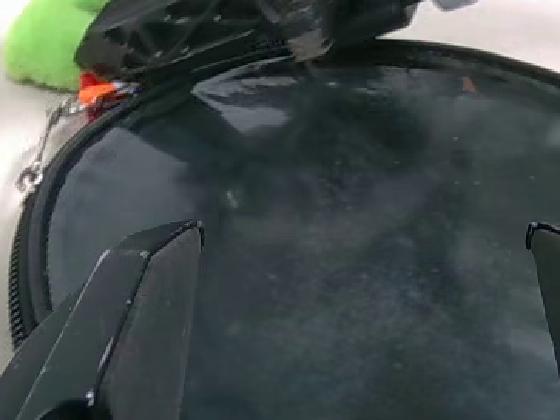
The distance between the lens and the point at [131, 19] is 166 mm.
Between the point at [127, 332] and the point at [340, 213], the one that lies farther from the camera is the point at [340, 213].
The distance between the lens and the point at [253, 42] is 168 mm.
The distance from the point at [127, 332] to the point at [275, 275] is 82 mm.
